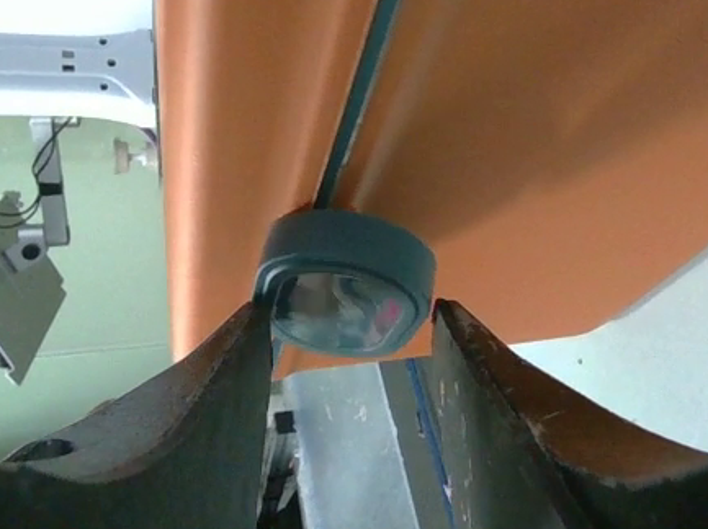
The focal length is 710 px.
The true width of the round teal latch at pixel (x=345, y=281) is 3.3 centimetres.
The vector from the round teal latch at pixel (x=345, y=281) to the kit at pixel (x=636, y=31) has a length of 6.4 centimetres.
